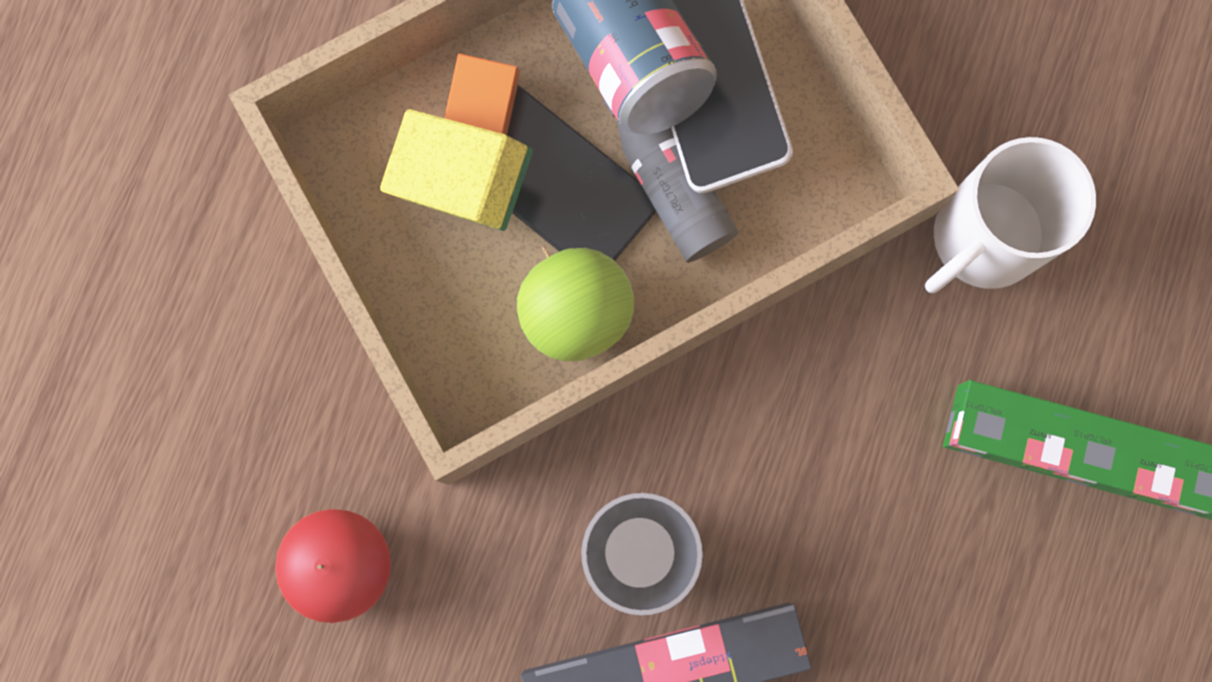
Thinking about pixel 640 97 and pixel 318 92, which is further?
pixel 318 92

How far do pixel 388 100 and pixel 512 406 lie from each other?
9.61 inches

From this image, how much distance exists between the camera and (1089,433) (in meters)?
0.95

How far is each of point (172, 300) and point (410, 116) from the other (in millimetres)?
224

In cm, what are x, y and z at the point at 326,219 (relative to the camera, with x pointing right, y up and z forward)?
(-20.3, 8.8, 101.1)

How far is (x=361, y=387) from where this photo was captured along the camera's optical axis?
1.00 metres

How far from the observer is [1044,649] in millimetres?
968

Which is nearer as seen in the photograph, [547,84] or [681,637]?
[681,637]

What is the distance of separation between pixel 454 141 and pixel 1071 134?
45.0 cm

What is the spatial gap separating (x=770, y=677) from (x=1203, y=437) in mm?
355

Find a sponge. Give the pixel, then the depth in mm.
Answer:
[456, 169], 931 mm

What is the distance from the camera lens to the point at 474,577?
97.9 cm

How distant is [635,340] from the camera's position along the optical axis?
998 millimetres

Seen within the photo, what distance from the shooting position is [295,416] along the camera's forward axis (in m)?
1.00

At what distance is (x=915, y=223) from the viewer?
0.99m

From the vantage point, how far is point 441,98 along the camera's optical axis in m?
1.02

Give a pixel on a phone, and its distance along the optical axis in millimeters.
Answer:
[734, 104], 965 millimeters

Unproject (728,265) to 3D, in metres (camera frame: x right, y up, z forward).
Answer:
(0.088, 0.054, 1.005)
